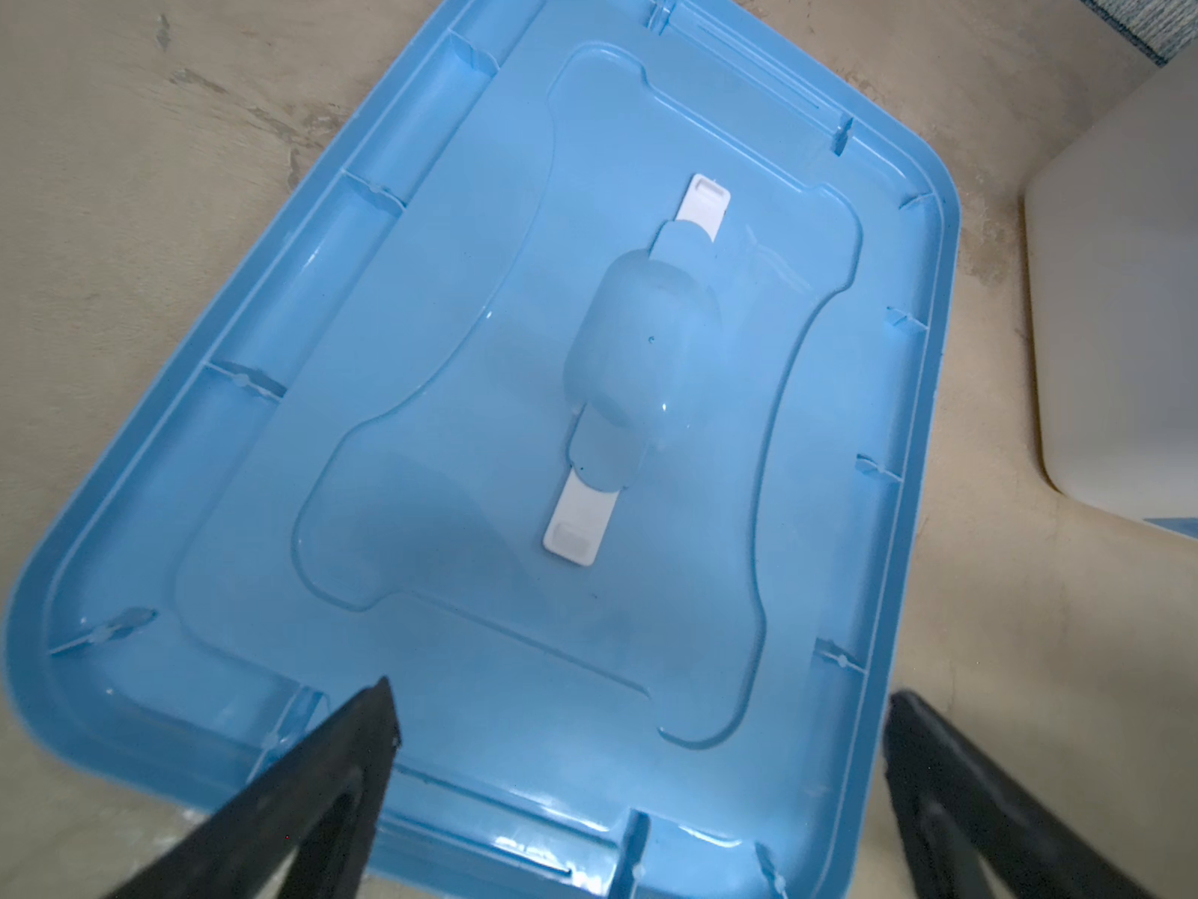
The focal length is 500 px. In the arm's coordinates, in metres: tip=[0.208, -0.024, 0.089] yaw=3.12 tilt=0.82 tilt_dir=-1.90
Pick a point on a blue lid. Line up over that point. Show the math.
Blue lid: at (444, 344)
Spot straight below the gripper: (563, 675)
Offset right in the picture: about -0.046 m
Offset up in the picture: about 0.100 m
Picture right, in the arm's axes = (cos(yaw), sin(yaw)) = (cos(3.12), sin(3.12)) = (-1.000, 0.022)
Picture up, in the arm's axes = (-sin(yaw), cos(yaw)) = (-0.022, -1.000)
Move = offset right * picture right + offset up * picture up = -0.046 * (-1.000, 0.022) + 0.100 * (-0.022, -1.000) = (0.044, -0.101) m
New position = tip + move = (0.208, -0.024) + (0.044, -0.101) = (0.252, -0.125) m
Length of the move = sqrt(0.044^2 + (-0.101)^2) = 0.110 m
Lined up before the move (within 0.02 m)? 0.110 >= 0.02, so no
